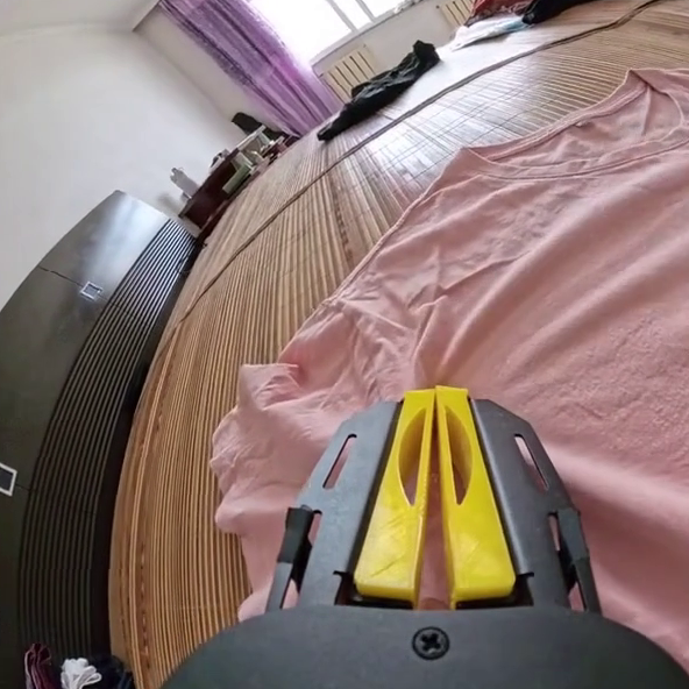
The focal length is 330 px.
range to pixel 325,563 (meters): 0.063
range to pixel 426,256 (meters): 0.266
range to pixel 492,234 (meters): 0.226
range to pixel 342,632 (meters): 0.043
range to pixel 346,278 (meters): 0.339
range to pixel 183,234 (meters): 1.914
